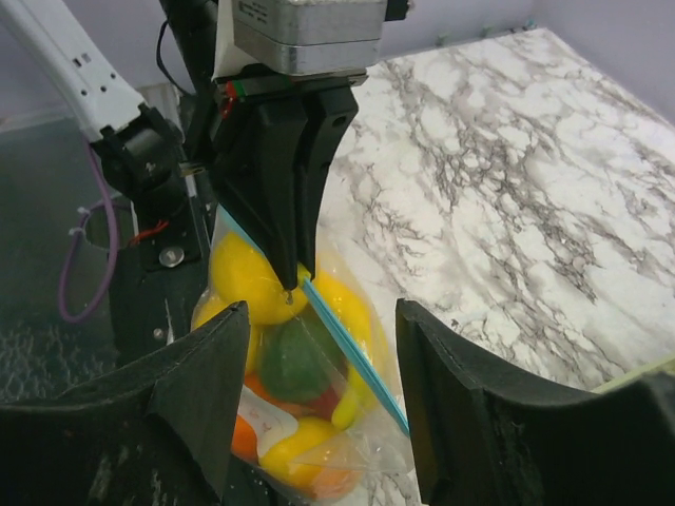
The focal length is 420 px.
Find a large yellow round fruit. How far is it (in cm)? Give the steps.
Position in the image: (243, 274)
Opposite edges: (213, 250), (288, 319)
Span in pixels = √((288 − 213)² + (319 − 250)²) = 102 px
Real span ≈ 7.2 cm
Depth = focal length × real span / span in pixels = 420 × 7.2 / 102 = 29.6 cm
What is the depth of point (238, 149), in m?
0.205
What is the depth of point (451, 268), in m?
0.510
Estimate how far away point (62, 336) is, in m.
0.458
